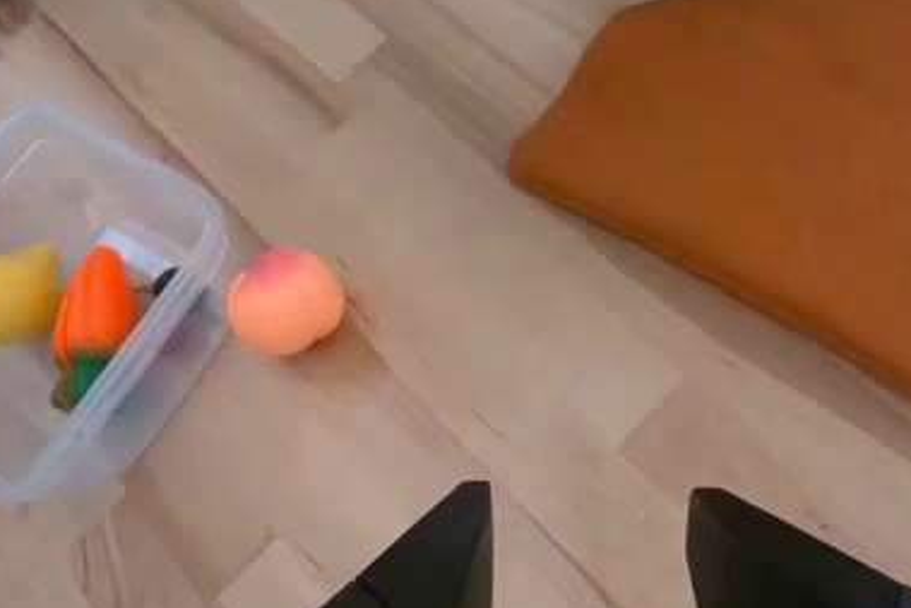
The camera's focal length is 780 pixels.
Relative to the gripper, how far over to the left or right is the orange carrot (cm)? For the orange carrot: 21.7cm to the left.
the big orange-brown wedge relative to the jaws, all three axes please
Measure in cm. Travel 15.8cm to the right, 3.6cm up and 28.4cm forward.
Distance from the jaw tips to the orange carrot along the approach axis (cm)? Still 27.9cm.
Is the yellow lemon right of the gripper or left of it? The yellow lemon? left.
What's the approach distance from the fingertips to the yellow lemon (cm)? Approx. 30.2cm.
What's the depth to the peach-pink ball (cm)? 36.0cm.
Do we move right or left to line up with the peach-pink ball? Going by the photo, left.
